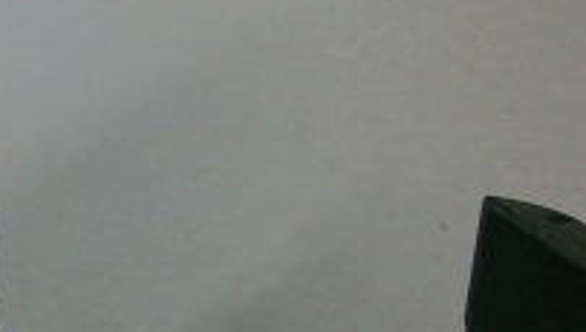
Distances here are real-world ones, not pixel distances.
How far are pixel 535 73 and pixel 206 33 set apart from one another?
0.10 m

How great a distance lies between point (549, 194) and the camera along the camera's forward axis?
177mm

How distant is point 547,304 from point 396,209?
3.37 inches

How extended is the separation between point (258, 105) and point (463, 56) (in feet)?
0.21

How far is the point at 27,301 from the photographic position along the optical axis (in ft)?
0.50

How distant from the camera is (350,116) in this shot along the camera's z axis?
0.613 ft

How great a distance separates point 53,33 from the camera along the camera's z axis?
199 mm

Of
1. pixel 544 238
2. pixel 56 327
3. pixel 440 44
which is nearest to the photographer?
pixel 544 238

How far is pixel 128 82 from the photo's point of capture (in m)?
0.19

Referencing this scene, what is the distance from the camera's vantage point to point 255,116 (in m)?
0.18

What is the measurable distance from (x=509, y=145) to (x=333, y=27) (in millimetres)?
63

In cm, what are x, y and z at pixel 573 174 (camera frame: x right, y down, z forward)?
(7.3, 0.3, 18.1)

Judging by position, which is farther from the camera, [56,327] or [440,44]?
[440,44]

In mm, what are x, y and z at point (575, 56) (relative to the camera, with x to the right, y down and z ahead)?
(81, -32, 201)

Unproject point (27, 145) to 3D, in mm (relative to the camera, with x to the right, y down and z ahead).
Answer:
(-79, -6, 176)

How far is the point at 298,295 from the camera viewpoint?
15.9cm

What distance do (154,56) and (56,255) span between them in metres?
0.07

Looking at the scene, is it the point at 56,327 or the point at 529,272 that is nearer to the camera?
the point at 529,272

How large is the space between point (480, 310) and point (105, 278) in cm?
9.6

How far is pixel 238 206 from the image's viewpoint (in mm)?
170

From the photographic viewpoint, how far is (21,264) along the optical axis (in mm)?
158

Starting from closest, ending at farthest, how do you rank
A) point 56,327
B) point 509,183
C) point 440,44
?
point 56,327 → point 509,183 → point 440,44

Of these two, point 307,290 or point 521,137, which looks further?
point 521,137
